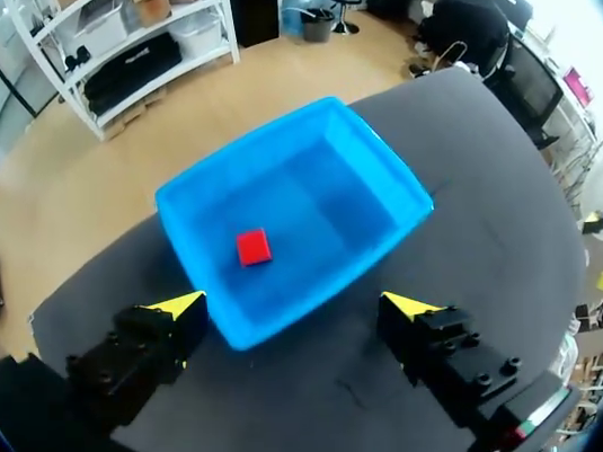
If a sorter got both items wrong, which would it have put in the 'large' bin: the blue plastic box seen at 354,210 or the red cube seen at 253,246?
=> the red cube
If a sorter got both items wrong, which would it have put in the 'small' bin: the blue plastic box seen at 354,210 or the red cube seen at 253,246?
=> the blue plastic box
